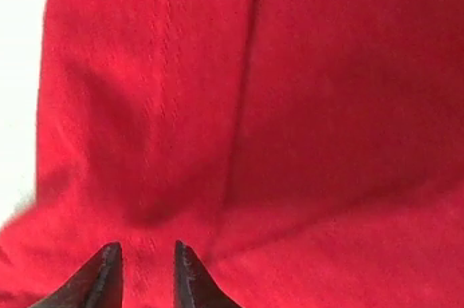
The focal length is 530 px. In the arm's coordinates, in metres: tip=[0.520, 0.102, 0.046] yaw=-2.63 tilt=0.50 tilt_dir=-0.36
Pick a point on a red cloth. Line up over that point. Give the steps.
Red cloth: at (313, 74)
Going straight down, the gripper lands at: (170, 221)
Gap right in the image ≈ 0.037 m
Gap up in the image ≈ 0.049 m
Image right, in the arm's axes = (cos(yaw), sin(yaw)) = (cos(-2.63), sin(-2.63)) = (-0.872, -0.490)
Image up, in the arm's axes = (-sin(yaw), cos(yaw)) = (0.490, -0.872)
Move = gap right * image right + gap up * image up = 0.037 * (-0.872, -0.490) + 0.049 * (0.490, -0.872) = (-0.008, -0.061) m
New position = tip + move = (0.520, 0.102) + (-0.008, -0.061) = (0.512, 0.041) m
Length of the move = sqrt((-0.008)^2 + (-0.061)^2) = 0.062 m
Lined up before the move (within 0.02 m)? 0.062 >= 0.02, so no
